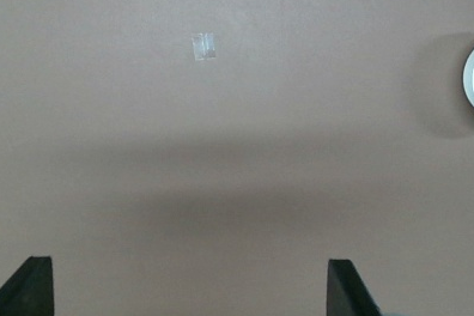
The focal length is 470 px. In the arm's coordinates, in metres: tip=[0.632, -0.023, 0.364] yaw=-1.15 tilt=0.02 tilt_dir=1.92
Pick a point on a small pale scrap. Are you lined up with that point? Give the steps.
Small pale scrap: pixel (202, 42)
Spot straight below the gripper: (218, 119)
Error right in the picture: about -0.017 m
Error up in the picture: about 0.087 m
Picture right, in the arm's axes = (cos(yaw), sin(yaw)) = (cos(-1.15), sin(-1.15)) = (0.408, -0.913)
Picture up, in the arm's axes = (-sin(yaw), cos(yaw)) = (0.913, 0.408)
Move = error right * picture right + error up * picture up = -0.017 * (0.408, -0.913) + 0.087 * (0.913, 0.408) = (0.072, 0.051) m
New position = tip + move = (0.632, -0.023) + (0.072, 0.051) = (0.704, 0.028) m
Length of the move = sqrt(0.072^2 + 0.051^2) = 0.088 m
Lined up (within 0.02 m)? 0.088 >= 0.02, so no
